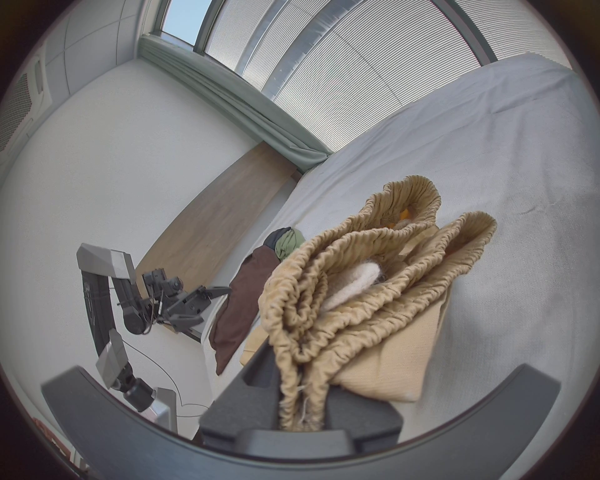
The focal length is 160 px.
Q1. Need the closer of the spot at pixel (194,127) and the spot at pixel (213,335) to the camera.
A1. The spot at pixel (213,335)

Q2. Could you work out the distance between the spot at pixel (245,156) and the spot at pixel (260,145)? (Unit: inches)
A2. ~7.8in

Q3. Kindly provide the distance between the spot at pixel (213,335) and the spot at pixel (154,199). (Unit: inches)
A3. ~34.7in

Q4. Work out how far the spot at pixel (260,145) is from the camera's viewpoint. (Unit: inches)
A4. ~48.7in

